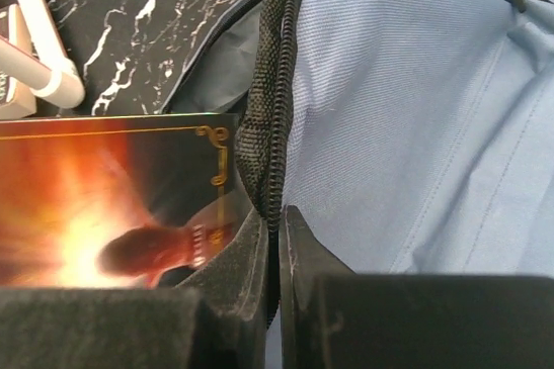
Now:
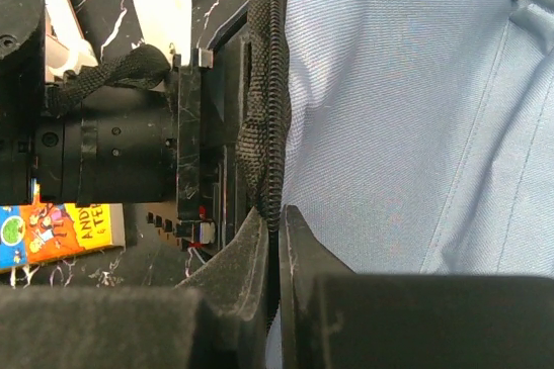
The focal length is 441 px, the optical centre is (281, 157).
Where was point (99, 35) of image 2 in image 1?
[83, 53]
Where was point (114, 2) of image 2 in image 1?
[98, 19]
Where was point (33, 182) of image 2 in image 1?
moved
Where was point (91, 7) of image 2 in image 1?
[74, 23]
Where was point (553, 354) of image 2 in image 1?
on the gripper
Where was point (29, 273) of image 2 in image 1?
hidden
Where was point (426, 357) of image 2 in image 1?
on the gripper
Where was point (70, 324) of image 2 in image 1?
on the gripper
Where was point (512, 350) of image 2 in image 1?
on the gripper
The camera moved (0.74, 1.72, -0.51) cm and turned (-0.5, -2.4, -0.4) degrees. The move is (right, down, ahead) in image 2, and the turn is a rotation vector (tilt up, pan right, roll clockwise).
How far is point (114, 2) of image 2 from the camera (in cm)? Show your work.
In image 1: (98, 19)
Lens distortion: small
With the camera's turn undone = (98, 19) rotated by (0.5, 2.4, 0.4) degrees = (120, 16)
Disparity in y = 16 - 2 = 14 px
Pixels from centre = 16 - 157 = -141 px
Depth = (focal length · move down - pixels from centre · move ahead) / disparity = (441 · 1.72 - (-141) · (-0.51)) / 14 = (758.52 - 71.91) / 14 = 686.61 / 14 = 49.0 cm
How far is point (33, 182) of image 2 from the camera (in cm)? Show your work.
In image 1: it moved, so can't triangulate
Depth ≈ 18.5 cm
